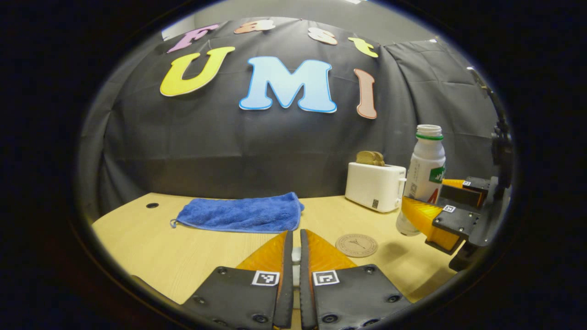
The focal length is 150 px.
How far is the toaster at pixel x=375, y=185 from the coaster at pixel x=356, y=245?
27.3 cm
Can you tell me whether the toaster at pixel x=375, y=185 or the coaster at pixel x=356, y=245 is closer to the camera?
the coaster
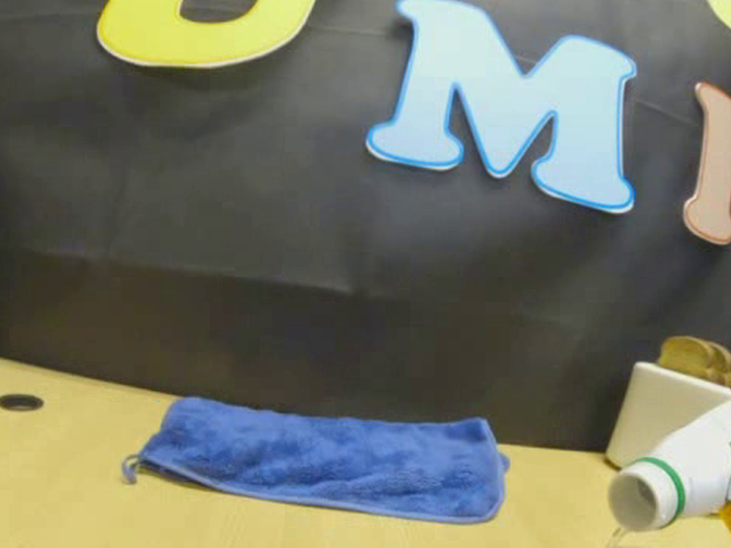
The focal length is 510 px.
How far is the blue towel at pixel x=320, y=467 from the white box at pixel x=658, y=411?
47.0 cm
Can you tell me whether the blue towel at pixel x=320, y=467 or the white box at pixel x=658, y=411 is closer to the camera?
the blue towel
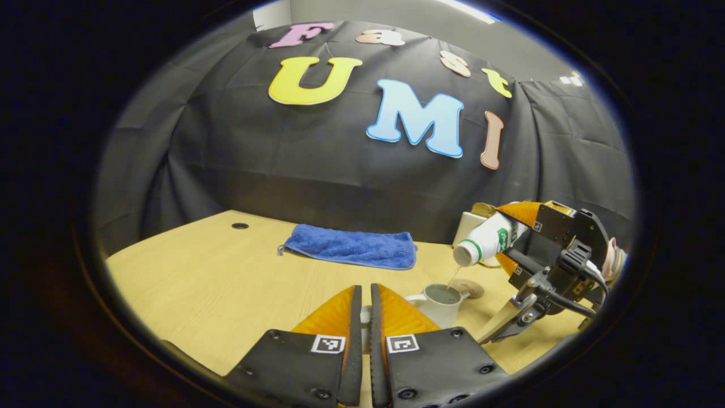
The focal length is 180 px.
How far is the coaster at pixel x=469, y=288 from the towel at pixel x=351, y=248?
31.7 cm
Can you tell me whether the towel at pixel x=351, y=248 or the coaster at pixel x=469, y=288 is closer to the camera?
the coaster
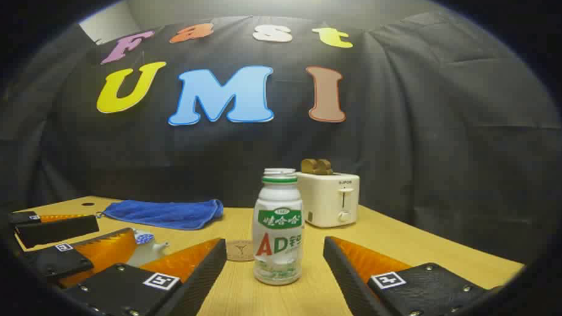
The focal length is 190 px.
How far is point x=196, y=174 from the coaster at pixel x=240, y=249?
37.5 cm
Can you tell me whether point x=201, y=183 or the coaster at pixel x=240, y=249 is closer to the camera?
the coaster at pixel x=240, y=249
